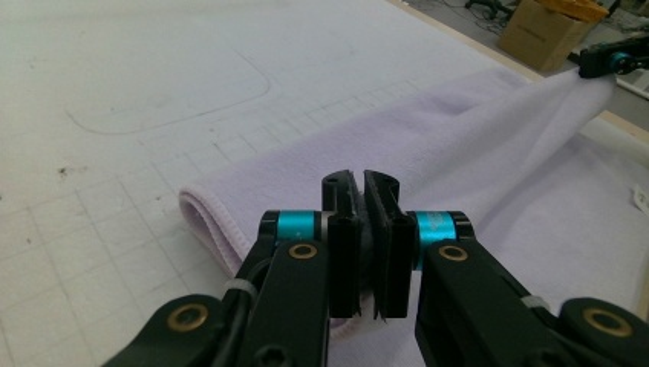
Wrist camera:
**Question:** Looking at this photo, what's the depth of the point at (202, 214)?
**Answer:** 14.5 centimeters

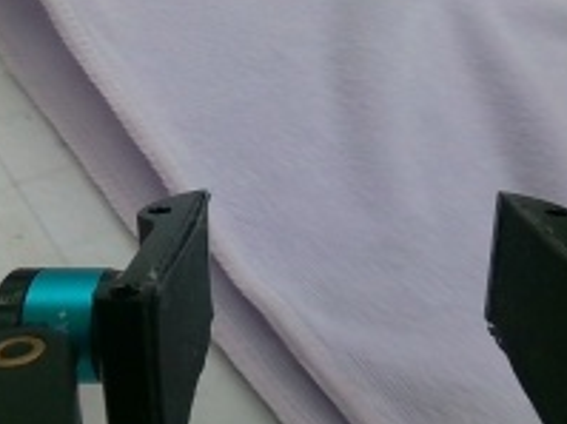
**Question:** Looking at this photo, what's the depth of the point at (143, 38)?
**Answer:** 20.6 centimeters

